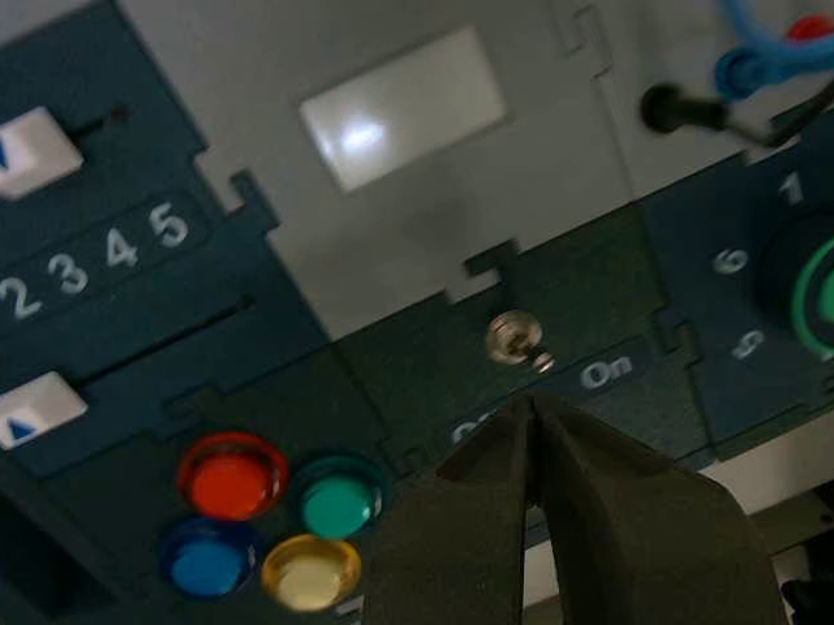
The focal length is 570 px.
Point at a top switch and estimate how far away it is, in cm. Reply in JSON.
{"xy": [516, 339], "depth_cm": 17.8}
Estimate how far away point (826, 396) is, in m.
0.211
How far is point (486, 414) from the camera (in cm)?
18.9
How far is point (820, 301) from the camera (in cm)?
17.0
